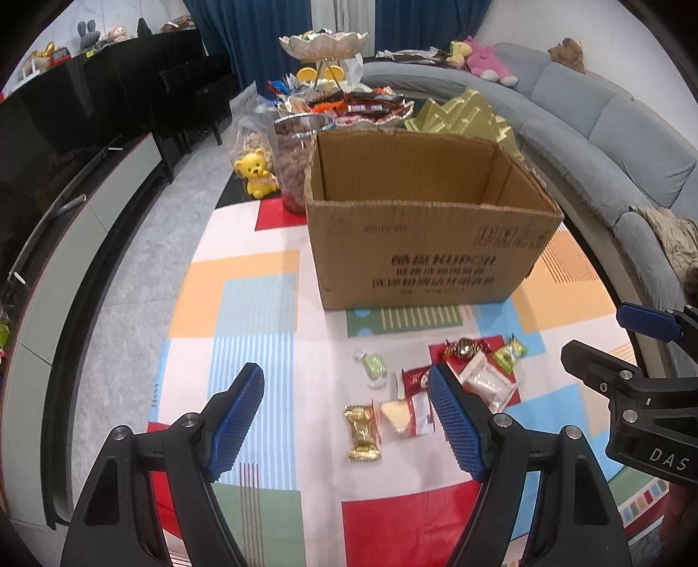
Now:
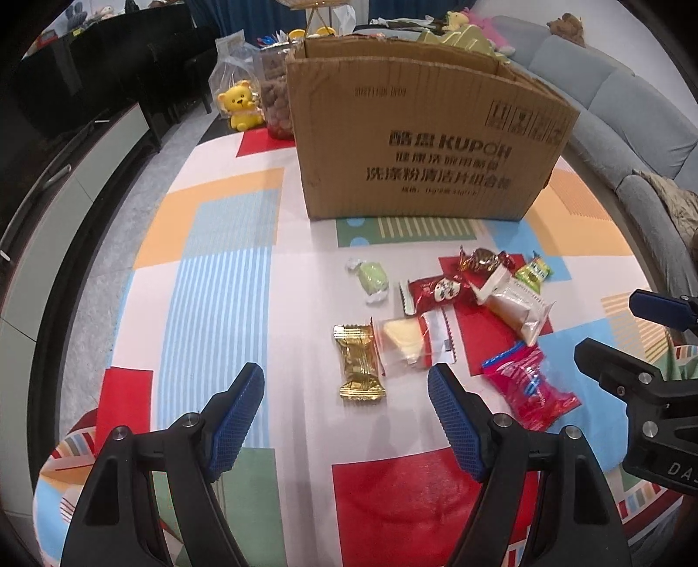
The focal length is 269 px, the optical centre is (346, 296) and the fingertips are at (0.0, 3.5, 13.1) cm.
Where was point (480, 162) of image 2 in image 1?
[468, 270]
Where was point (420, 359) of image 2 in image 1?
[407, 430]
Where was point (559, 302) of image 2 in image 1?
[530, 376]
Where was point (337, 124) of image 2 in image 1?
[348, 252]
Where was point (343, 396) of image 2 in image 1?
[350, 456]
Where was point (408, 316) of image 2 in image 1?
[400, 400]
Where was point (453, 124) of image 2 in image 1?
[446, 246]
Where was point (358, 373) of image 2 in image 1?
[361, 440]
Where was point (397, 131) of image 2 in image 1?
[398, 255]
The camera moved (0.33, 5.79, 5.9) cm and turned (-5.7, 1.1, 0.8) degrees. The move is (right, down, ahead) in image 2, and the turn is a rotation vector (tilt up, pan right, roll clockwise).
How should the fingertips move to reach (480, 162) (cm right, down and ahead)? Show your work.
Same point in image 1: (468, 270)
Lens distortion: too large to triangulate
Depth: about 17.9 cm
Right of the camera: about 10.9 cm
Down from the camera: about -10.9 cm
From the fingertips = (right, down, depth) - fingertips = (10.9, -10.9, 17.9) - (0.0, 3.5, 13.1) = (10.9, -14.4, 4.8) cm
Is that point where the fingertips would close? no
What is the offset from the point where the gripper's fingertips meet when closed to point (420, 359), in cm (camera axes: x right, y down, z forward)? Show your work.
Same point in image 1: (407, 430)
Lens distortion: too large to triangulate
Depth: about 17.1 cm
Right of the camera: about 5.0 cm
Down from the camera: about 4.2 cm
From the fingertips = (right, down, depth) - fingertips = (5.0, 4.2, 17.1) - (0.0, 3.5, 13.1) = (5.0, 0.7, 4.0) cm
Is that point where the fingertips would close? no
